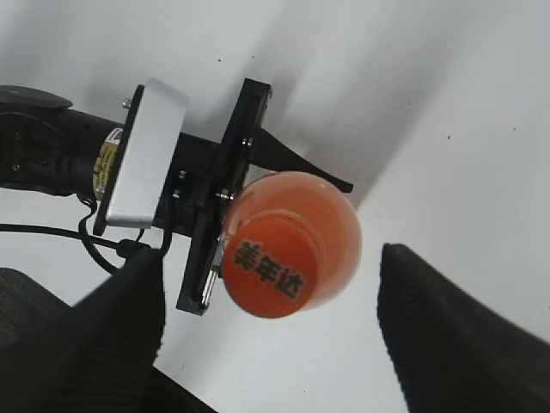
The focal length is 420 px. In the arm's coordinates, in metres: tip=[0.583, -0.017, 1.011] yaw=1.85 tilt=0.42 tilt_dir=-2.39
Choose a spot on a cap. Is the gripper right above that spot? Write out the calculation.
Cap: pixel (271, 268)
Going straight down, the gripper lands at: (273, 279)
Error right in the picture ≈ -0.001 m
Error up in the picture ≈ 0.003 m
Picture right, in the arm's axes = (cos(yaw), sin(yaw)) = (cos(1.85), sin(1.85)) = (-0.276, 0.961)
Picture up, in the arm's axes = (-sin(yaw), cos(yaw)) = (-0.961, -0.276)
Move = error right · picture right + error up · picture up = -0.001 · (-0.276, 0.961) + 0.003 · (-0.961, -0.276) = (-0.003, -0.002) m
Target = tip + move = (0.583, -0.017) + (-0.003, -0.002) = (0.580, -0.019) m
Length of the move = √((-0.003)² + (-0.002)²) = 0.004 m
Lined up (within 0.02 m)? 0.004 < 0.02, so yes
